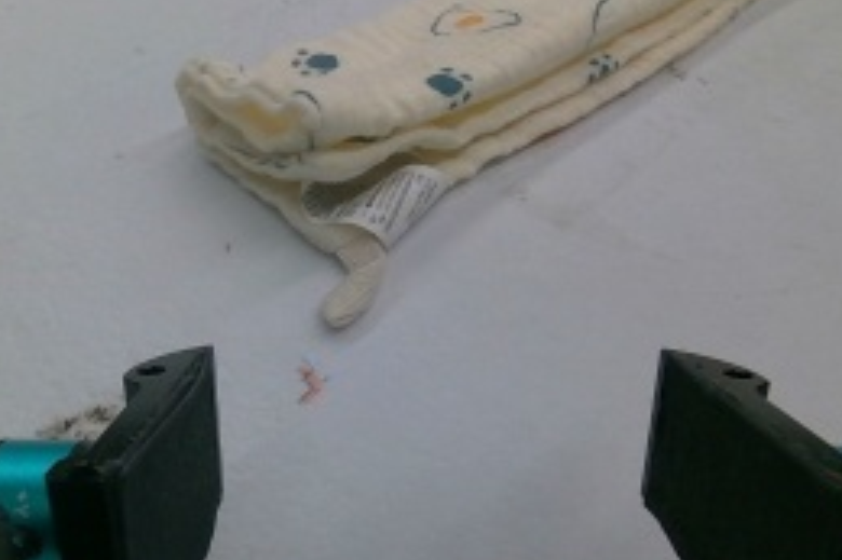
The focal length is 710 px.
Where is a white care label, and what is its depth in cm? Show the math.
Location: (377, 205)
Opposite edges: (315, 219), (436, 198)
Apparent size = √((436 − 315)² + (219 − 198)²) = 123 px
True size ≈ 3.6 cm
Distance from the camera = focal length × true size ÷ apparent size = 710 × 3.6 ÷ 123 = 20.8 cm
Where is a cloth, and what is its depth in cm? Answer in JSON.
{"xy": [377, 111], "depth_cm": 18.7}
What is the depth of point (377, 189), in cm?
20.0
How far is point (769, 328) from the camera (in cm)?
18.3
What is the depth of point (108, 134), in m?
0.234
